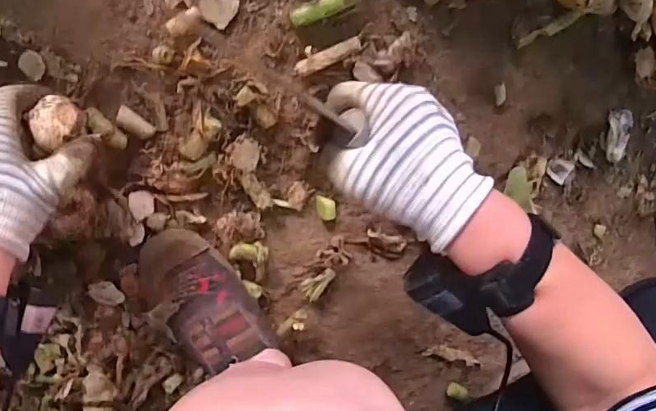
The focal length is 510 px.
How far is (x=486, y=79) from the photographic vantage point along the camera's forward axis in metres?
0.46

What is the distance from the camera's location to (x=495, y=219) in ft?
0.95

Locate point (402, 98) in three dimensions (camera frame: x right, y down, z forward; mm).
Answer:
(45, -61, 292)

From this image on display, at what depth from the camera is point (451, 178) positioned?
29.2cm

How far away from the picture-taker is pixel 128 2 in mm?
367

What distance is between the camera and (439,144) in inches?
11.58

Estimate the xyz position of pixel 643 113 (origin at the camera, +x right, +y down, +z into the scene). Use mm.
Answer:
(403, -99, 534)

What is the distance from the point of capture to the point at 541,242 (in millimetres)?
289

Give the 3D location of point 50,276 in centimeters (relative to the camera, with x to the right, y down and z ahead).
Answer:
(-26.5, 7.4, 43.5)

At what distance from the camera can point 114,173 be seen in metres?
0.42

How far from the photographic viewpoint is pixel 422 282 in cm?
32.6

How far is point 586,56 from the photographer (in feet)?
1.57

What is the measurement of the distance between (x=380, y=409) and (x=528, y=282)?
13.0cm
